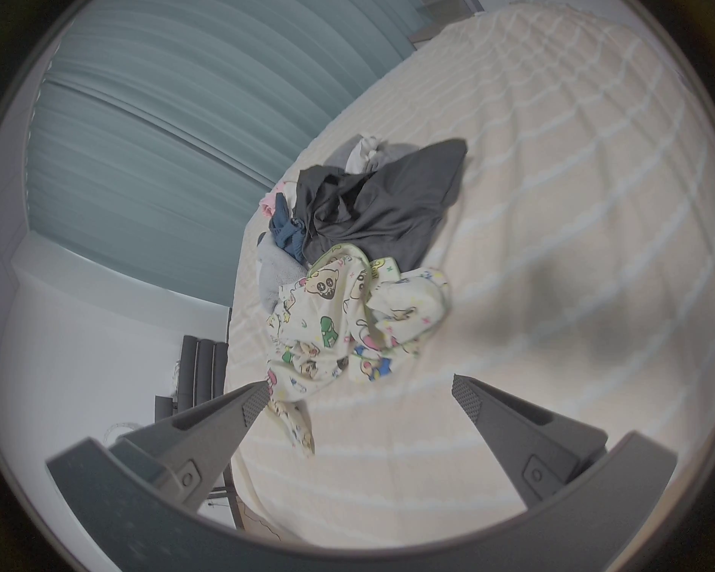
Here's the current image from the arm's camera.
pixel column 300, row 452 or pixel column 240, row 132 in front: pixel column 300, row 452
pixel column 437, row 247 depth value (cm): 25.1
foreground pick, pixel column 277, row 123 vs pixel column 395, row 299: pixel column 395, row 299
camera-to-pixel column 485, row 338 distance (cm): 18.2
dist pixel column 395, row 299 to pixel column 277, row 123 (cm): 134.4
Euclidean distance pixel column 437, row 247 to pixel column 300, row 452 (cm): 42.8
